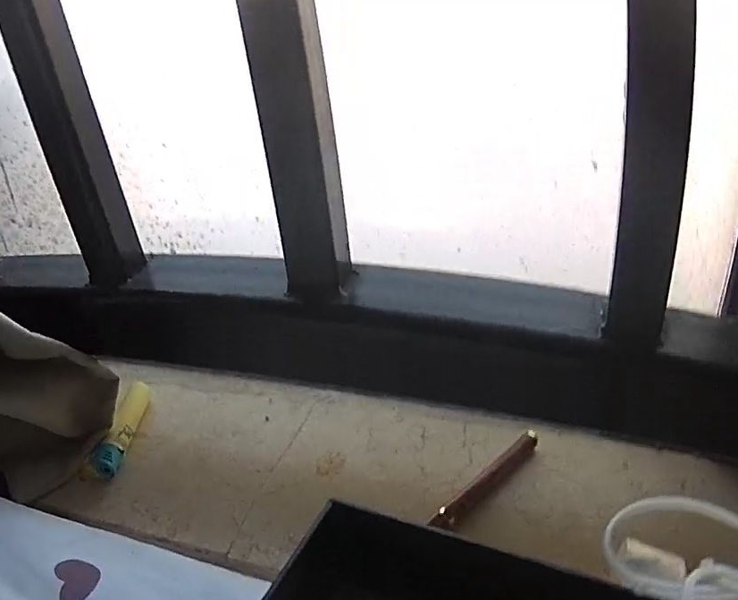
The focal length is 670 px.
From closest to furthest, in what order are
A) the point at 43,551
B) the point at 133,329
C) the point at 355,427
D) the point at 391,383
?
1. the point at 43,551
2. the point at 391,383
3. the point at 133,329
4. the point at 355,427

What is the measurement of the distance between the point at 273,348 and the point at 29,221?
20.4 cm

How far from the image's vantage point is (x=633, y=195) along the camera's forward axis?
245 millimetres

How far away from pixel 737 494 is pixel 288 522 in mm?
260

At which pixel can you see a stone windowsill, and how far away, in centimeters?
(314, 452), 38.7 centimeters

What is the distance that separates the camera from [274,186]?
29.6 cm

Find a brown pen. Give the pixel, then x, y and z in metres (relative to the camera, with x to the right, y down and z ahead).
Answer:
(484,478), at (0.064, 0.094, 0.348)

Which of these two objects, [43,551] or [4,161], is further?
[4,161]

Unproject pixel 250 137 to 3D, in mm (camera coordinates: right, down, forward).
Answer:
(-55, -82, 320)

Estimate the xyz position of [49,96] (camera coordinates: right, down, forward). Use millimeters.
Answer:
(-152, -111, 298)

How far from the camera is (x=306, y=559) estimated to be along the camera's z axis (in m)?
0.188

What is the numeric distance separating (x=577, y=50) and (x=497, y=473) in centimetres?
22.3

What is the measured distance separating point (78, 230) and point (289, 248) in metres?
0.125

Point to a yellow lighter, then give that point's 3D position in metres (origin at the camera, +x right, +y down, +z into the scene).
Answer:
[118,434], at (-0.158, 0.081, 0.393)

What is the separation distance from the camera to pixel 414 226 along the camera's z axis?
0.324 metres

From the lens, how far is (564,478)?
0.354m

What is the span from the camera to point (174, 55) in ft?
0.988

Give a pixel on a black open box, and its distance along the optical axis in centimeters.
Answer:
(457,554), 19.1 centimeters

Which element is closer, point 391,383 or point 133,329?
point 391,383

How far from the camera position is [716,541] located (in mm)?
306

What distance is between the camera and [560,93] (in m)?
0.264
